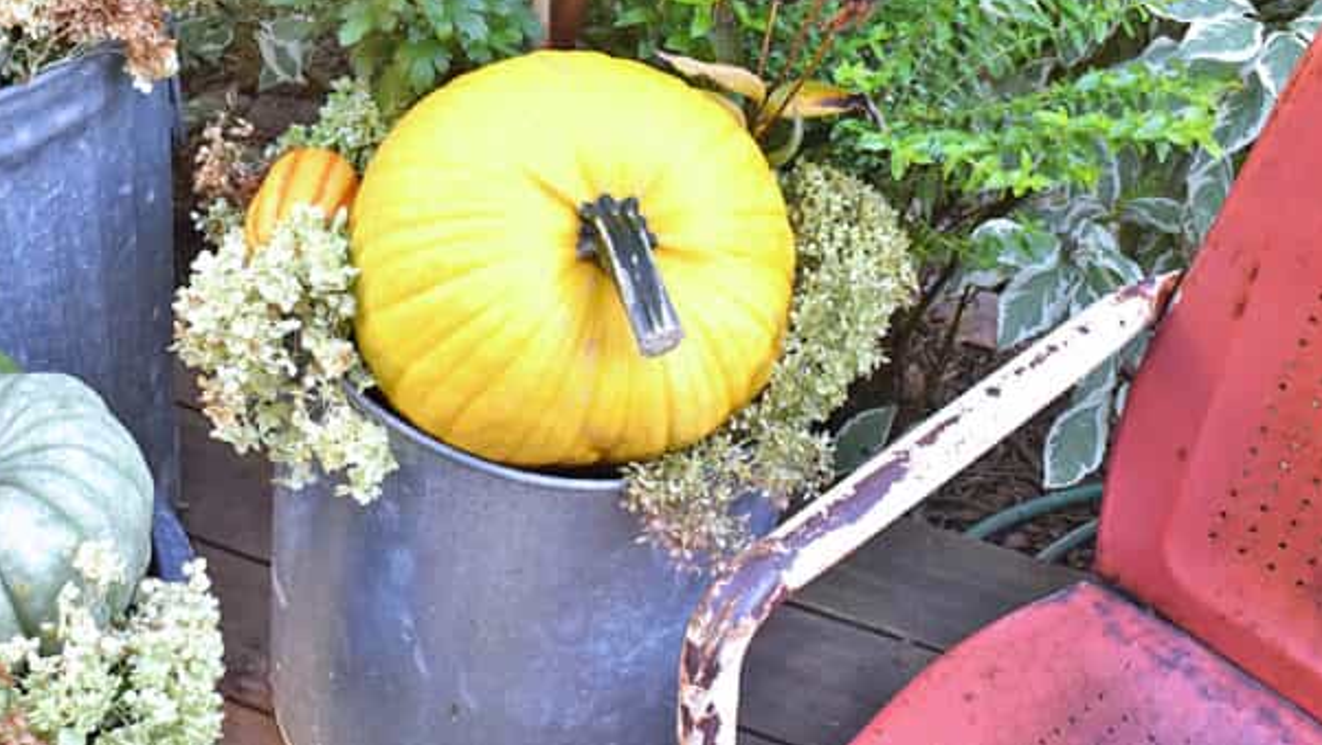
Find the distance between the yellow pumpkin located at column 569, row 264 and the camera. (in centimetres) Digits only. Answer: 151.6
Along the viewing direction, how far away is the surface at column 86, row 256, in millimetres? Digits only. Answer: 1863
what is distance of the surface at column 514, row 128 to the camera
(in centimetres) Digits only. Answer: 154.3
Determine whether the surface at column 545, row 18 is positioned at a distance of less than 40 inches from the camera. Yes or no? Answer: no
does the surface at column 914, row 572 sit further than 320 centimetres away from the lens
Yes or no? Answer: no
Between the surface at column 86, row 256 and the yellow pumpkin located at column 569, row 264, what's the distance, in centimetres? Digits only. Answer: 49.8
